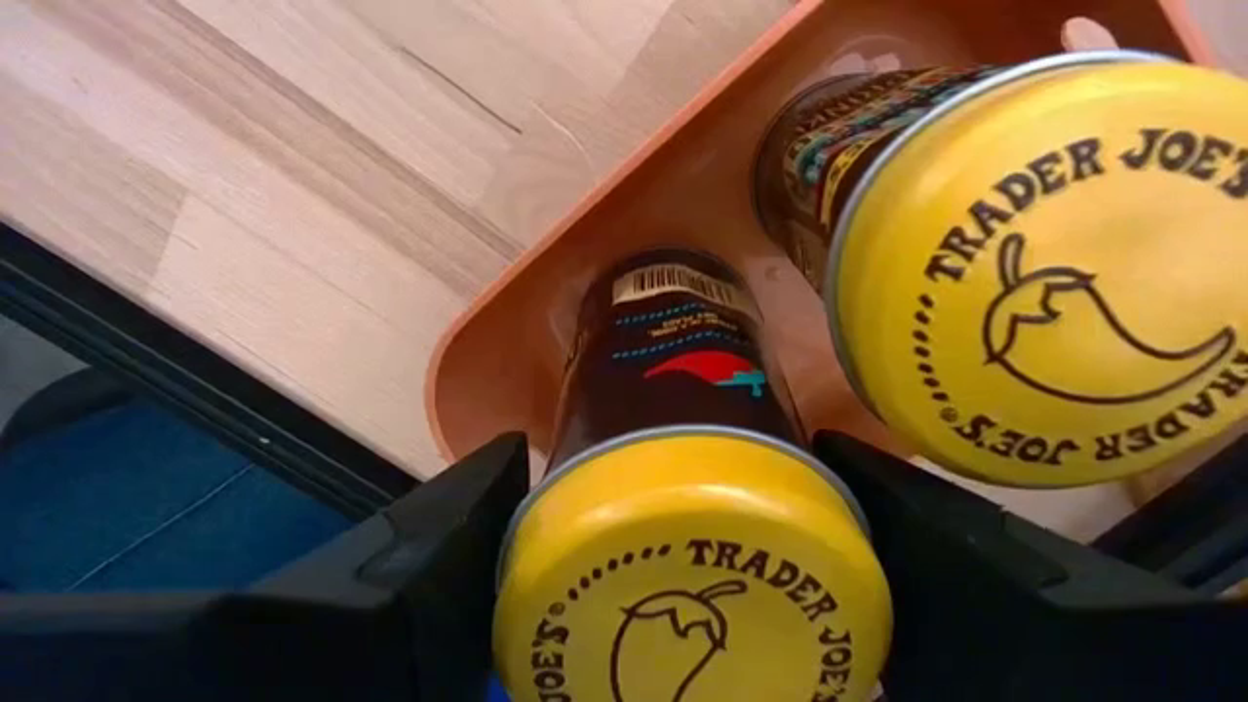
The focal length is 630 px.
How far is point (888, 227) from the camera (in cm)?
7.5
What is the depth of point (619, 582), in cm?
6.9
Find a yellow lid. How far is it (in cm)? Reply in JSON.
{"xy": [695, 591], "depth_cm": 7.0}
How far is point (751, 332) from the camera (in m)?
0.123
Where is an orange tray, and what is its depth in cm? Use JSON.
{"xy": [673, 197], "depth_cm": 17.2}
